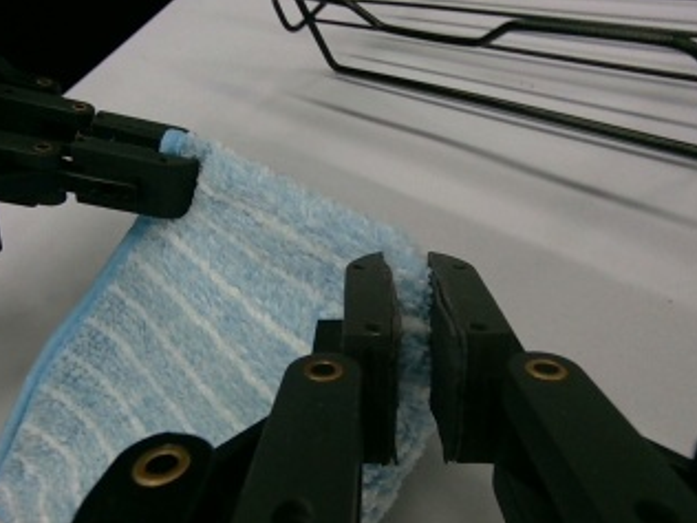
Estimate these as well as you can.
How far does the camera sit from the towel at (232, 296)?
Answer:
Depth: 17 cm.
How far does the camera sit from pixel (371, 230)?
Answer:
Depth: 13 cm.
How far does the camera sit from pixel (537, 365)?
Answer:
Depth: 7 cm.
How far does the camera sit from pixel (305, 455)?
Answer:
Depth: 5 cm.
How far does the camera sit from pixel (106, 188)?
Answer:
Depth: 17 cm.
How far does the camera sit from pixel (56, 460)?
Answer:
Depth: 19 cm.
